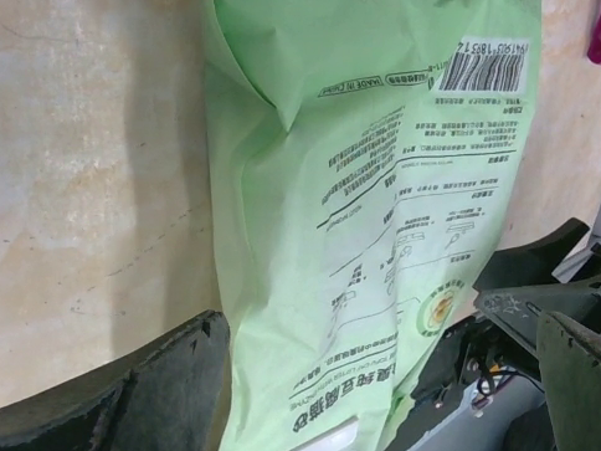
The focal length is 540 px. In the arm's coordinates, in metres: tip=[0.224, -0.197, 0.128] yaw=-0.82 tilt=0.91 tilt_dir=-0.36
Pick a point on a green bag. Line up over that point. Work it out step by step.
Green bag: pixel (370, 87)
Where the gripper would land: (158, 208)
Gap right in the image ~ 0.071 m
Gap up in the image ~ 0.045 m
Image right, in the arm's axes = (cos(yaw), sin(yaw)) = (cos(-0.82), sin(-0.82)) = (0.682, -0.731)
Image up, in the arm's axes = (-sin(yaw), cos(yaw)) = (0.731, 0.682)
Move = gap right * image right + gap up * image up = 0.071 * (0.682, -0.731) + 0.045 * (0.731, 0.682) = (0.081, -0.021) m
New position = tip + move = (0.224, -0.197) + (0.081, -0.021) = (0.305, -0.218) m
Distance to move = sqrt(0.081**2 + (-0.021)**2) = 0.084 m
Lined up to begin with (within 0.02 m)? 0.084 >= 0.02, so no
